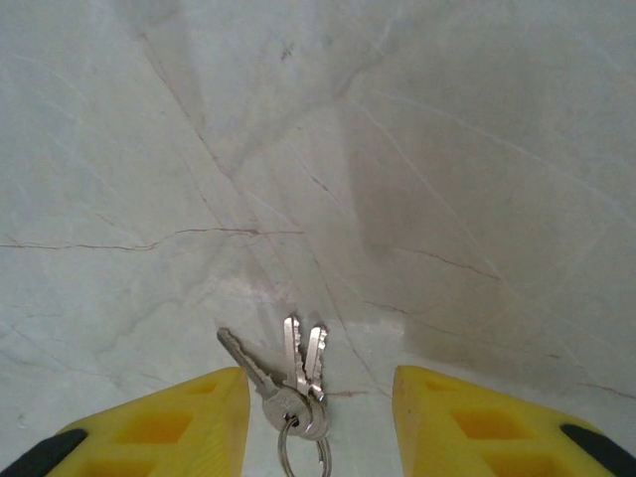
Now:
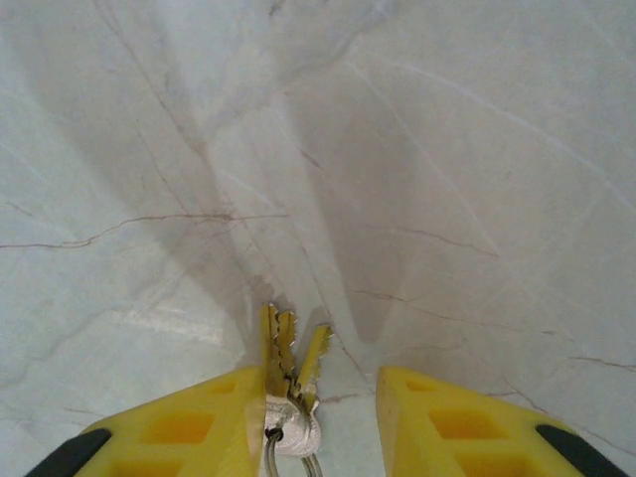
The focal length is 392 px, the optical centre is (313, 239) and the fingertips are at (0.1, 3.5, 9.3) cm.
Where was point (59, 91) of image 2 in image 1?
[127, 129]
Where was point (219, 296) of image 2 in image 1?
[250, 297]
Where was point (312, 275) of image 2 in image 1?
[325, 285]
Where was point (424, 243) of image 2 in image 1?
[426, 263]
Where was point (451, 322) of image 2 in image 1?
[453, 337]
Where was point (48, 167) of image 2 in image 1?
[122, 188]
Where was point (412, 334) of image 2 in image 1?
[416, 344]
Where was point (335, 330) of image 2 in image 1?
[346, 334]
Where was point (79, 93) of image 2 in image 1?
[140, 130]
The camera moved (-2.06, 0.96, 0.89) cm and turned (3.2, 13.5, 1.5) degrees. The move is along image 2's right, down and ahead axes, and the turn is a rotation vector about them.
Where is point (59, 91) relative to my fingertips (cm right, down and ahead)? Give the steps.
Match in image 1: (127, 129)
Lens distortion: small
Without the rotation = (127, 129) rotated by (-3.2, -13.5, -1.5) degrees = (-2, 144)
Disparity in x = -2 - 59 = -61 px
Pixels from centre = -2 - 313 = -315 px
Depth = (focal length * move right - pixels from centre * move ahead) / disparity = (392 * (-2.06) - (-315) * 0.89) / (-61) = (-807.52 - (-280.35)) / (-61) = -527.17 / (-61) = 8.6 cm
Right of the camera = (x - centre x) * depth / focal length = (59 - 313) * 8.6 / 392 = -5.6 cm
Down from the camera = (y - centre y) * depth / focal length = (91 - 239) * 8.6 / 392 = -3.2 cm
Offset = (right, down, depth) - fingertips = (-5.6, -3.2, 8.6) - (0.1, 3.5, 9.3) = (-5.7, -6.7, -0.7) cm
Between the fingers? no
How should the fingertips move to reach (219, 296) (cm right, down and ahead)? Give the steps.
Match in image 1: (250, 297)
Lens distortion: small
Without the rotation = (250, 297) rotated by (-3.2, -13.5, -1.5) degrees = (150, 328)
Disparity in x = 150 - 219 = -69 px
Pixels from centre = 150 - 313 = -163 px
Depth = (focal length * move right - pixels from centre * move ahead) / disparity = (392 * (-2.06) - (-163) * 0.89) / (-69) = (-807.52 - (-145.07)) / (-69) = -662.45 / (-69) = 9.6 cm
Right of the camera = (x - centre x) * depth / focal length = (219 - 313) * 9.6 / 392 = -2.3 cm
Down from the camera = (y - centre y) * depth / focal length = (296 - 239) * 9.6 / 392 = 1.4 cm
Offset = (right, down, depth) - fingertips = (-2.3, 1.4, 9.6) - (0.1, 3.5, 9.3) = (-2.4, -2.1, 0.3) cm
Between the fingers? maybe
